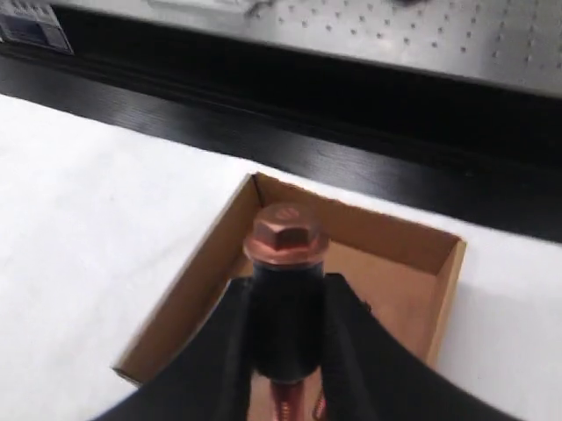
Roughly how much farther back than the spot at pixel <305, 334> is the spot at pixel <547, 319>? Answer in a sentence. The difference in camera distance, the spot at pixel <547, 319> minus the spot at pixel <305, 334>, is 16.1 centimetres.
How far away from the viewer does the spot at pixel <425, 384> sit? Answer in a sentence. The z-distance from the camera to the spot at pixel <425, 384> is 7.3 centimetres.
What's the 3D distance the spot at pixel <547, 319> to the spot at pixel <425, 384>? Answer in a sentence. The vector from the spot at pixel <547, 319> to the spot at pixel <425, 384> has a length of 24.4 centimetres.
